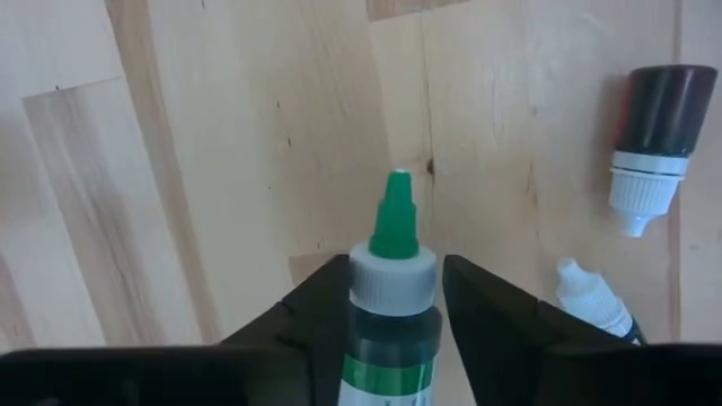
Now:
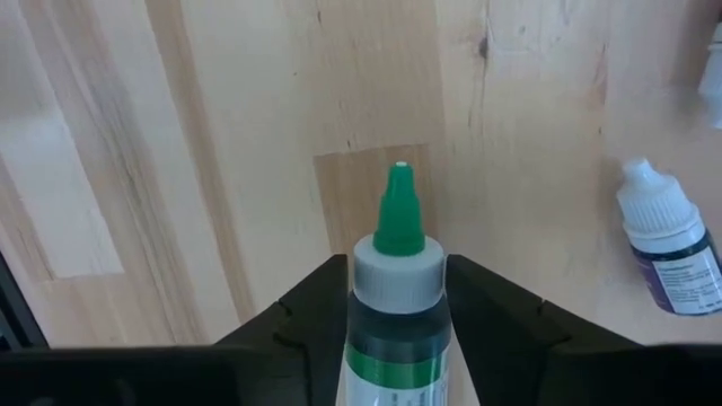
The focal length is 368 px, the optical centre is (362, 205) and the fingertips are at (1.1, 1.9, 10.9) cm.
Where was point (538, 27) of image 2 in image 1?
[475, 148]
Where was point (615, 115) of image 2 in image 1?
[547, 221]
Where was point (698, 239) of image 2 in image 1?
[627, 331]
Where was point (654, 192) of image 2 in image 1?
[586, 289]
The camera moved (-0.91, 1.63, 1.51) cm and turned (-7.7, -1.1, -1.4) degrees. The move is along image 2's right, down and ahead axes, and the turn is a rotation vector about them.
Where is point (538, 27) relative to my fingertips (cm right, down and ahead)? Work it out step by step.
Match in image 1: (475, 148)
Lens distortion: small
Without the rotation = (475, 148) rotated by (7.7, 1.1, 1.4) degrees = (488, 98)
Parallax in y = 98 - 27 = 71 px
Pixels from centre = 98 - 205 = -107 px
Depth = (focal length × move down - pixels from centre × move ahead) / parallax = (368 × 1.63 - (-107) × 1.51) / 71 = (599.84 - (-161.57)) / 71 = 761.41 / 71 = 10.7 cm
Right of the camera = (x - centre x) × depth / focal length = (538 - 362) × 10.7 / 368 = 5.1 cm
Down from the camera = (y - centre y) × depth / focal length = (27 - 205) × 10.7 / 368 = -5.2 cm
Offset = (right, down, depth) - fingertips = (5.1, -5.2, 10.7) - (1.1, 1.9, 10.9) = (4.0, -7.1, -0.2) cm
Between the fingers? no
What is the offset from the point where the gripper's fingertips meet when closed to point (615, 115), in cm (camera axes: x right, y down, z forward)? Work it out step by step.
Match in image 1: (547, 221)
Lens distortion: small
Without the rotation = (547, 221) rotated by (7.7, 1.1, 1.4) degrees = (557, 176)
Parallax in y = 176 - 115 = 61 px
Pixels from centre = 176 - 205 = -29 px
Depth = (focal length × move down - pixels from centre × move ahead) / parallax = (368 × 1.63 - (-29) × 1.51) / 61 = (599.84 - (-43.79)) / 61 = 643.63 / 61 = 10.6 cm
Right of the camera = (x - centre x) × depth / focal length = (615 - 362) × 10.6 / 368 = 7.3 cm
Down from the camera = (y - centre y) × depth / focal length = (115 - 205) × 10.6 / 368 = -2.6 cm
Offset = (right, down, depth) - fingertips = (7.3, -2.6, 10.6) - (1.1, 1.9, 10.9) = (6.2, -4.5, -0.3) cm
Between the fingers? no
